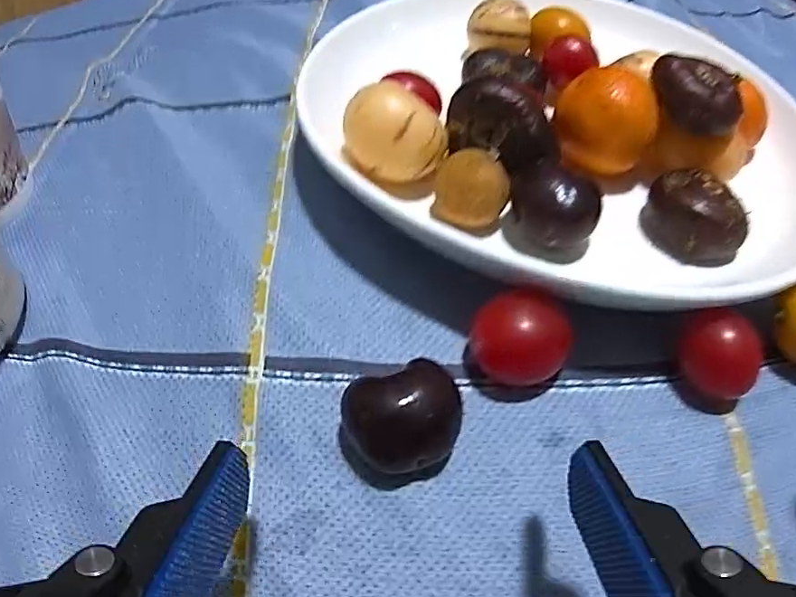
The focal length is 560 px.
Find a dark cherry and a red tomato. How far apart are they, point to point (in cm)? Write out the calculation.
Dark cherry: pixel (402, 419), depth ≈ 14.0 cm
Red tomato: pixel (523, 337), depth ≈ 15.6 cm
Difference across the image ≈ 3.9 cm
Depth difference = 15.6 − 14.0 = 1.6 cm
Total distance = √(difference across the image² + depth difference²) = √(3.9² + 1.6²) = 4.2 cm
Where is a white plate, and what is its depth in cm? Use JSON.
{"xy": [789, 190], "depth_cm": 21.4}
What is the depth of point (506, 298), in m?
0.16
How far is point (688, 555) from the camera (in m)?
0.07
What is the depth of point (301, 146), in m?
0.25
